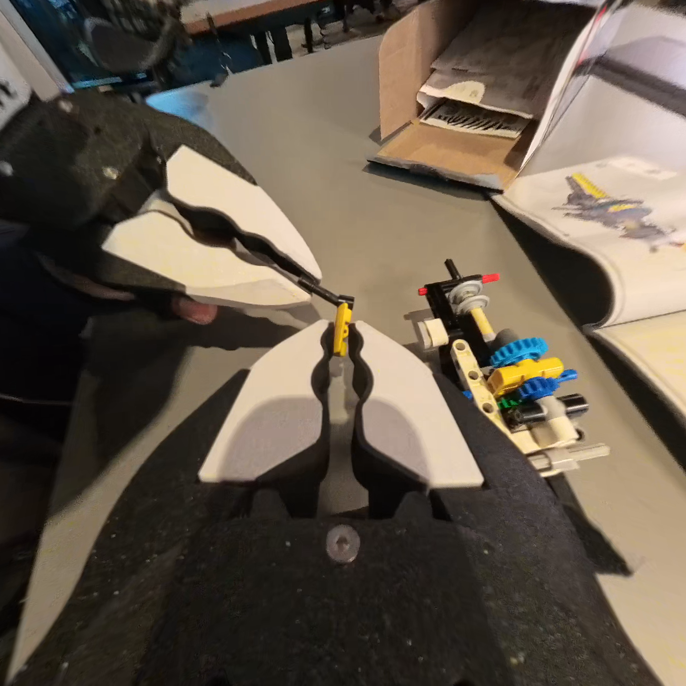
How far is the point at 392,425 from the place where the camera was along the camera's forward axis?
77 mm

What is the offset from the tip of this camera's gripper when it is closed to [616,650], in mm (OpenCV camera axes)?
(41, 54, -102)

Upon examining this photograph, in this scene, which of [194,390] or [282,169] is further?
[282,169]

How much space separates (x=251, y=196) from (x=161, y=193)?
51 millimetres

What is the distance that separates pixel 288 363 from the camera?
98 millimetres

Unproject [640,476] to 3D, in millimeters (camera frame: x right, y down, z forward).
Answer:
(144, 65, 140)

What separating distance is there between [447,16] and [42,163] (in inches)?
15.32

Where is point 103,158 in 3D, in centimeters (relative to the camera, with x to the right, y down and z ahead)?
(-10.9, -8.4, 13.1)

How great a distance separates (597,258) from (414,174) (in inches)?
7.33

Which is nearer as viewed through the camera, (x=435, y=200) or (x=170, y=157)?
(x=170, y=157)

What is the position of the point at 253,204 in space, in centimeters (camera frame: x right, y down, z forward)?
(-4.3, -6.8, 14.0)

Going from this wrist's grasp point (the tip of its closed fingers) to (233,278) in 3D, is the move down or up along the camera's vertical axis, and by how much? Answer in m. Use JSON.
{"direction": "up", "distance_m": 0.021}

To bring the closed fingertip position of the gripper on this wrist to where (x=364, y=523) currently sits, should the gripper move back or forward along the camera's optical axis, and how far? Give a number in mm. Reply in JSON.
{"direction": "back", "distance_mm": 92}

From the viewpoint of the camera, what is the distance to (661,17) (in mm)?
395

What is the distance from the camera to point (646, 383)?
0.526 ft

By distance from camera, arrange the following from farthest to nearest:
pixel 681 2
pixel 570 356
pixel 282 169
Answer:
pixel 681 2 → pixel 282 169 → pixel 570 356

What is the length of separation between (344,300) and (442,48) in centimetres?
36.3

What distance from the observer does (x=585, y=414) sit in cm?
15.7

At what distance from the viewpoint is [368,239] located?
9.69 inches

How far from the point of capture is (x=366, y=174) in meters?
0.29

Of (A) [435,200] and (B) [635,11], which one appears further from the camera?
(B) [635,11]

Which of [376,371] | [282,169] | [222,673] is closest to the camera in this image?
[222,673]

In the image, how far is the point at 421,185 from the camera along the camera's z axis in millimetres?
275

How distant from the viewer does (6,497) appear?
0.16 metres

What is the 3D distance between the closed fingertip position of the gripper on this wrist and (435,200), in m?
0.19

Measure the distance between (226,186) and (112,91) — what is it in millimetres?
406

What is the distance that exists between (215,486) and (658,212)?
11.11 inches
